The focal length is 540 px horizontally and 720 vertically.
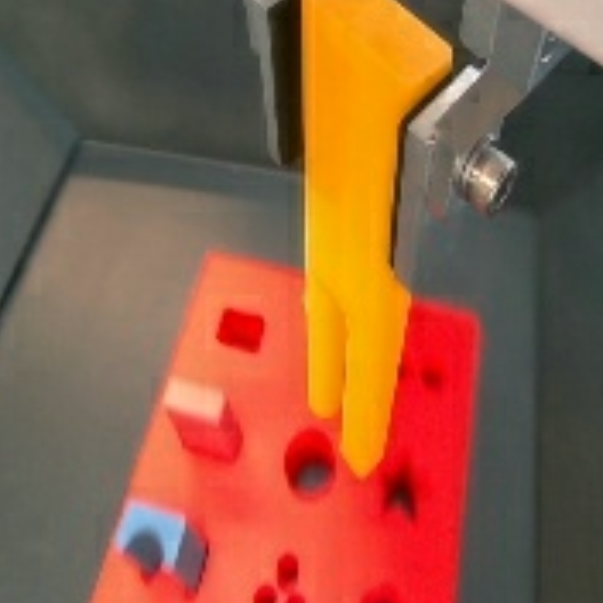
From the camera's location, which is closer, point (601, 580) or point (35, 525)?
point (601, 580)

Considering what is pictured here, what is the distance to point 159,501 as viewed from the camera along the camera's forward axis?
38.0 centimetres

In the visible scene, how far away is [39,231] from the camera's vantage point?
555 millimetres

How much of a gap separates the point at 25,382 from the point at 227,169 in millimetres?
244

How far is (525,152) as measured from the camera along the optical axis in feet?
1.558

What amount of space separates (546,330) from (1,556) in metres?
0.462

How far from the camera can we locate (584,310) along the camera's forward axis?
0.422m

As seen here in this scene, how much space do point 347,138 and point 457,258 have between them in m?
0.387

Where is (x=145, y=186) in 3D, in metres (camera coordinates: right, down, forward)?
(-0.162, -0.090, 0.568)

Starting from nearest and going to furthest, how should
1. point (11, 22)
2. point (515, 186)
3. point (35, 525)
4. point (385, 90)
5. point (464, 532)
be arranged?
point (385, 90) → point (464, 532) → point (35, 525) → point (515, 186) → point (11, 22)

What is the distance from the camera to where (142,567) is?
13.76 inches

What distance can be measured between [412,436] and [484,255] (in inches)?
7.18

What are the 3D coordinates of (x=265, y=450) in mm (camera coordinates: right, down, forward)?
(-25, 81, 388)

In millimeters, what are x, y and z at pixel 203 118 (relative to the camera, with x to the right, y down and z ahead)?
(-98, -139, 546)

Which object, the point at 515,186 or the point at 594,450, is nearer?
the point at 594,450

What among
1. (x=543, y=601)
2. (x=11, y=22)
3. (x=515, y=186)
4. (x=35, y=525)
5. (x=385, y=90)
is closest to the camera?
(x=385, y=90)

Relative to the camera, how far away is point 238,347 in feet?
1.515

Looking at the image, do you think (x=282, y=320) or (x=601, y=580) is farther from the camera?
(x=282, y=320)

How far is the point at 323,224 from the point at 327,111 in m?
0.034

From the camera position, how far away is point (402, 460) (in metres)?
0.377

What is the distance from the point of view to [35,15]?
20.68 inches

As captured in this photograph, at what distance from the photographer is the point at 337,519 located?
14.31 inches

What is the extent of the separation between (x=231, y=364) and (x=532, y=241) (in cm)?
29.7
